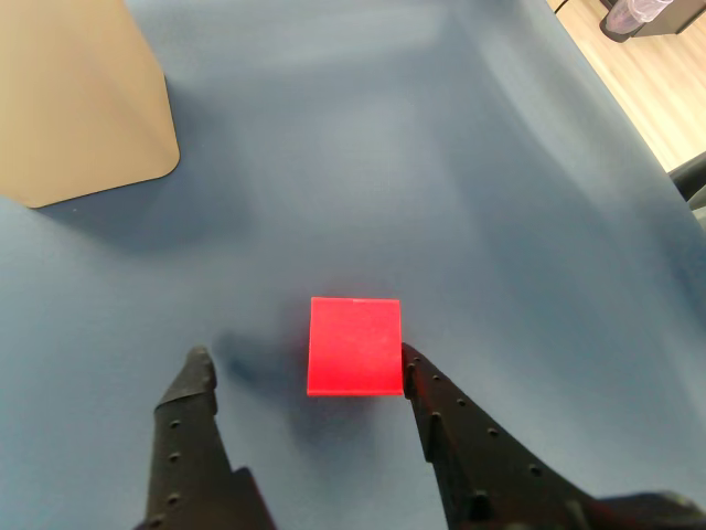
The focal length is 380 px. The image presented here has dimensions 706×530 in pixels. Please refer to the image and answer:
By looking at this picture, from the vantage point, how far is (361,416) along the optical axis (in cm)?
16.4

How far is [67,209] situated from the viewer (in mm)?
173

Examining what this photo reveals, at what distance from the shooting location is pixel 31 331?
156mm

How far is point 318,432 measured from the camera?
16.0 cm

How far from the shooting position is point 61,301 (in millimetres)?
162

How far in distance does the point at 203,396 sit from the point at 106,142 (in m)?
0.111

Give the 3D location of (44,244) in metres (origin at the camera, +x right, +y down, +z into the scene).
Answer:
(-0.133, -0.011, 0.166)

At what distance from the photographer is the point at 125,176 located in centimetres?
17.2

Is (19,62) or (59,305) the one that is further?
(59,305)

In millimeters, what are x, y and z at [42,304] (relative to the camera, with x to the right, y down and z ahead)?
(-129, 14, 160)

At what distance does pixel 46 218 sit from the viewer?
6.68 inches

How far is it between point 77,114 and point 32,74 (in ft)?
0.066

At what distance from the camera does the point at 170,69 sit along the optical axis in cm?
20.3

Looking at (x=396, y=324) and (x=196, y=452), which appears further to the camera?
(x=396, y=324)

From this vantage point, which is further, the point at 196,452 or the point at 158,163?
the point at 158,163

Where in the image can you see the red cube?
[353,346]

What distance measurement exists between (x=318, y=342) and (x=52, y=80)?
0.395ft

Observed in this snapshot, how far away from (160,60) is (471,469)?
234 mm
